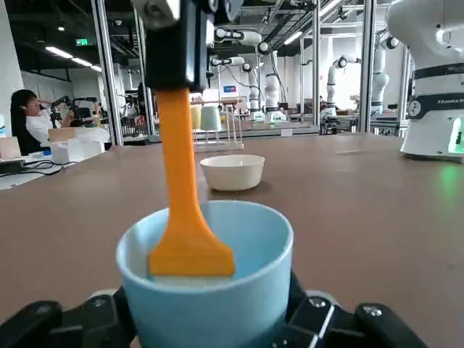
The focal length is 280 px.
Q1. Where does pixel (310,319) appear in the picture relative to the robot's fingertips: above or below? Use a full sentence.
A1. Pixel (310,319) appears below the robot's fingertips in the picture.

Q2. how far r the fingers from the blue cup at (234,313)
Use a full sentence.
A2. The gap from the gripper tips to the blue cup at (234,313) is around 2.6 inches.

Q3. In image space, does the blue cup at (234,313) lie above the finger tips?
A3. No.

